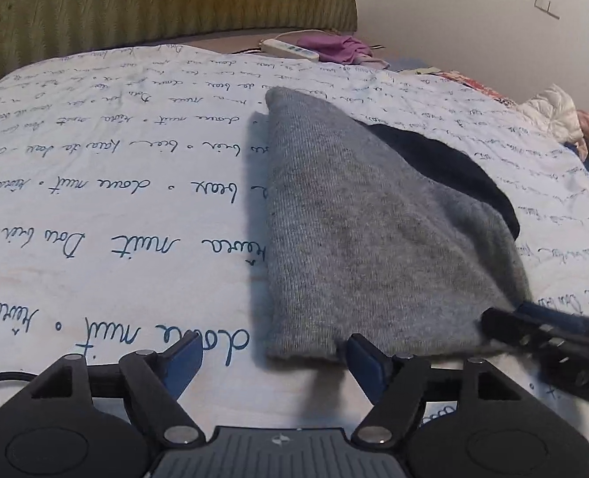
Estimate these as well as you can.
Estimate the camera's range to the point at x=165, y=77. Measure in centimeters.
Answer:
43.3 cm.
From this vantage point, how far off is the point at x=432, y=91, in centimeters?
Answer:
66.9 cm.
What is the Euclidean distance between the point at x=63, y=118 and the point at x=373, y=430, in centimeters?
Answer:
43.1 cm.
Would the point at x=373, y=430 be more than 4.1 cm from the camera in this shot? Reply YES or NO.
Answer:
YES.
